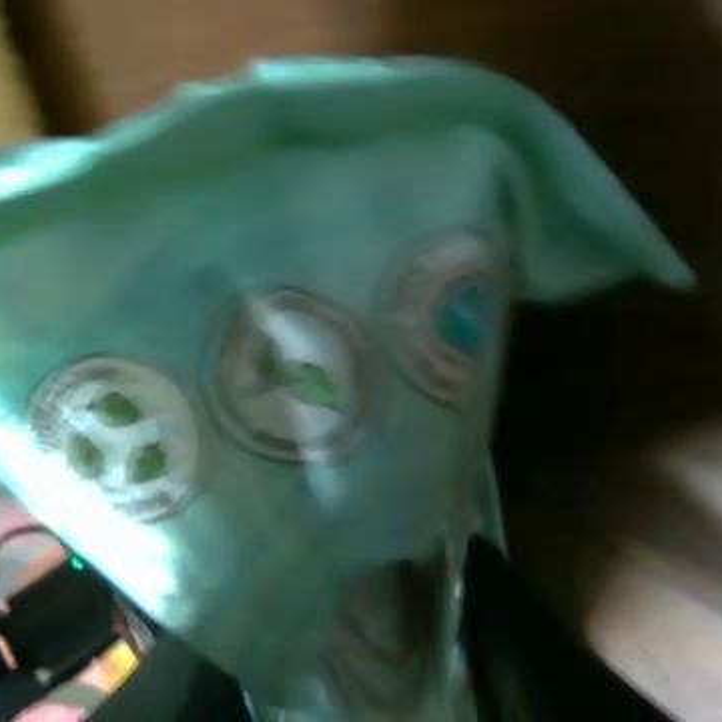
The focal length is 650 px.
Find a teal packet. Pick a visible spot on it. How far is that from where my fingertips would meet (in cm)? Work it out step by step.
Where the fingertips would meet: at (341, 597), depth ≈ 9.5 cm
Teal packet: at (181, 301), depth ≈ 6.6 cm
Ahead = object depth - fingertip depth = 6.6 - 9.5 = -2.9 cm
Right of the fingertips ≈ -1.6 cm
Down from the fingertips ≈ -4.1 cm
Straight-line distance = √(ahead² + right² + down²) = √((-2.9)² + (-1.6)² + (-4.1)²) = 5.3 cm
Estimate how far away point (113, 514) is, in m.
0.064
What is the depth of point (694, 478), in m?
0.074
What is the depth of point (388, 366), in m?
0.066
